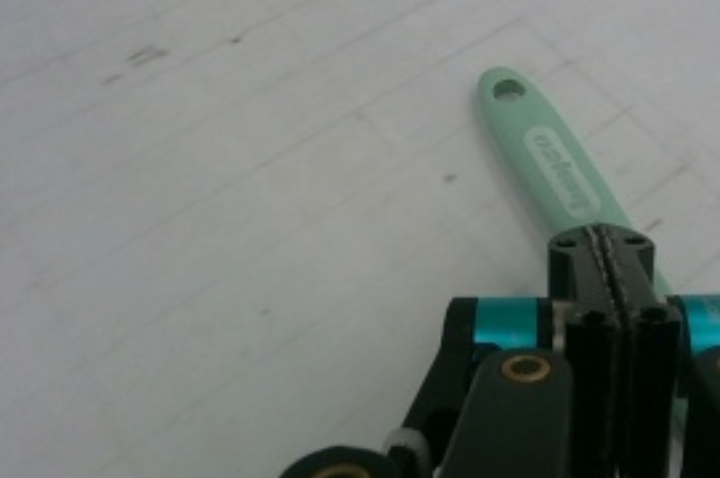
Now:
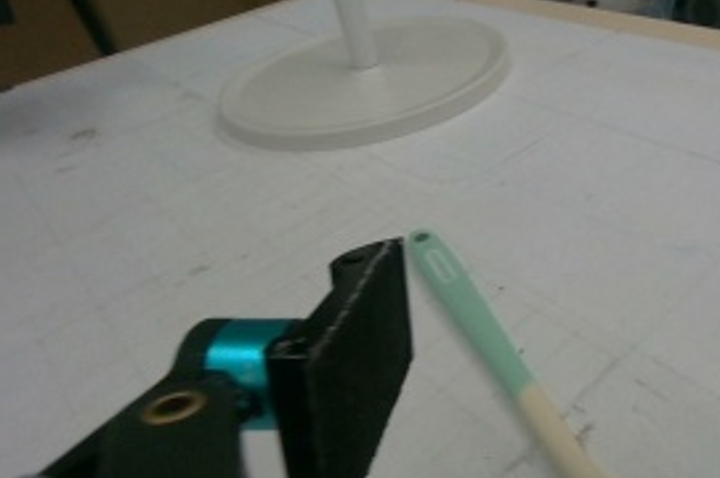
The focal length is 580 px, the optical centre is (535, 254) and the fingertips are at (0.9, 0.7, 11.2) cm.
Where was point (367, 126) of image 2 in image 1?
out of view
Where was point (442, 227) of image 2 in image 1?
[617, 51]
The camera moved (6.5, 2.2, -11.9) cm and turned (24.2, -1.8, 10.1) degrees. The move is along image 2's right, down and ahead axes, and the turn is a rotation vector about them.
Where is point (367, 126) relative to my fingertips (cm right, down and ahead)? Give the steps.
In image 1: out of view, so can't triangulate
Depth ≈ 33.9 cm
Right of the camera = (x - centre x) * depth / focal length = (367 - 535) * 33.9 / 580 = -9.8 cm
Down from the camera = (y - centre y) * depth / focal length = (126 - 254) * 33.9 / 580 = -7.5 cm
Offset = (right, down, depth) - fingertips = (-9.8, -7.5, 33.9) - (0.9, 0.7, 11.2) = (-10.7, -8.2, 22.7) cm
Between the fingers? no
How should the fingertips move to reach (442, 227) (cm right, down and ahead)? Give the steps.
In image 1: (617, 51)
Lens distortion: small
Without the rotation = (617, 51) rotated by (-24.2, 1.8, -10.1) degrees = (617, 290)
Disparity in x = 617 - 442 = 175 px
Pixels from centre = 617 - 535 = 82 px
Depth = (focal length * move right - pixels from centre * move ahead) / disparity = (580 * 6.5 - 82 * (-11.9)) / 175 = (3770 - (-975.8)) / 175 = 4745.8 / 175 = 27.1 cm
Right of the camera = (x - centre x) * depth / focal length = (442 - 535) * 27.1 / 580 = -4.3 cm
Down from the camera = (y - centre y) * depth / focal length = (227 - 254) * 27.1 / 580 = -1.3 cm
Offset = (right, down, depth) - fingertips = (-4.3, -1.3, 27.1) - (0.9, 0.7, 11.2) = (-5.2, -2.0, 15.9) cm
Between the fingers? no
